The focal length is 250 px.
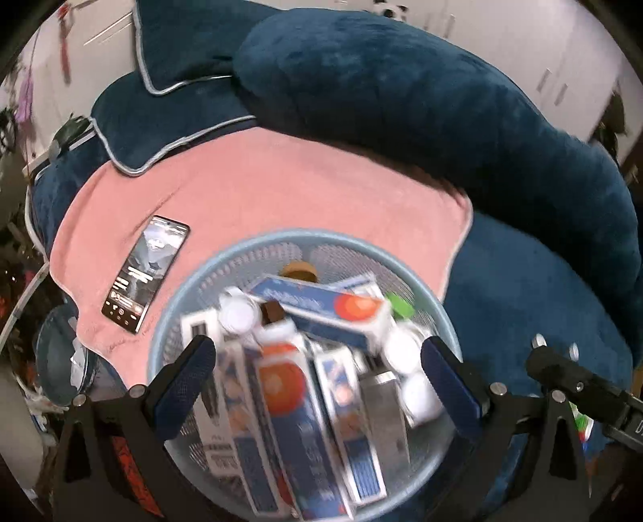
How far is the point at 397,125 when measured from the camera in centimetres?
39.3

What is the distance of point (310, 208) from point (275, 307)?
20.8cm

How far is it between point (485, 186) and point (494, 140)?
10.5cm

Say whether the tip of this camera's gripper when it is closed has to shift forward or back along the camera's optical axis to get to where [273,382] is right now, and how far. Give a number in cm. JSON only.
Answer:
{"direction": "forward", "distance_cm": 2.2}

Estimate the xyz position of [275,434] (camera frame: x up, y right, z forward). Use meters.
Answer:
(-0.110, -0.029, 0.135)

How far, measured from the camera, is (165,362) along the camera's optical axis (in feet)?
0.54

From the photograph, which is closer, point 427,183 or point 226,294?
point 226,294

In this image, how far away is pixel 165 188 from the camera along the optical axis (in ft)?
1.13

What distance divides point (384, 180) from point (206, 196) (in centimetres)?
31.7

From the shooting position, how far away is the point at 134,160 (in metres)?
0.34

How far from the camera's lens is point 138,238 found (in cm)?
29.0

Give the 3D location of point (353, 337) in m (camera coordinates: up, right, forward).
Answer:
(-0.051, 0.024, 0.174)

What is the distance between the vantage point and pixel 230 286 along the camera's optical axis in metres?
0.23

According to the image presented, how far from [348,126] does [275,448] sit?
20.15 inches

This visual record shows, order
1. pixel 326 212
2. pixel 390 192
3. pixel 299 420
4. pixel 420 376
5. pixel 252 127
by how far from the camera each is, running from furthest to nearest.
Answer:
pixel 252 127
pixel 390 192
pixel 326 212
pixel 420 376
pixel 299 420

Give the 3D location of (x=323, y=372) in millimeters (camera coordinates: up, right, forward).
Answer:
(-73, 2, 160)

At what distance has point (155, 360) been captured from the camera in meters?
0.16

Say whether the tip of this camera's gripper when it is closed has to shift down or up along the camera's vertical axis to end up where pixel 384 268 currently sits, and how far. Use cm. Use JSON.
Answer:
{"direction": "up", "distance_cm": 3.3}

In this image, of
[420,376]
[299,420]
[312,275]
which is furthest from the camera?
[312,275]

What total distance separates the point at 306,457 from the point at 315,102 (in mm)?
536

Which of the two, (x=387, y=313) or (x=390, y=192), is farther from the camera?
(x=390, y=192)

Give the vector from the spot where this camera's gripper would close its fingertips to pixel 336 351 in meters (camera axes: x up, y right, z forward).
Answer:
(-0.025, 0.012, 0.037)

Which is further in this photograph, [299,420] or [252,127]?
[252,127]

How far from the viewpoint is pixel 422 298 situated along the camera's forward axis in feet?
0.72

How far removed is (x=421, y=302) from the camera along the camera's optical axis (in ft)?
0.72

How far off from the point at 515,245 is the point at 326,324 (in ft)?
1.60

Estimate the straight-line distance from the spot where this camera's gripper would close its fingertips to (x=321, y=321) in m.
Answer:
0.05
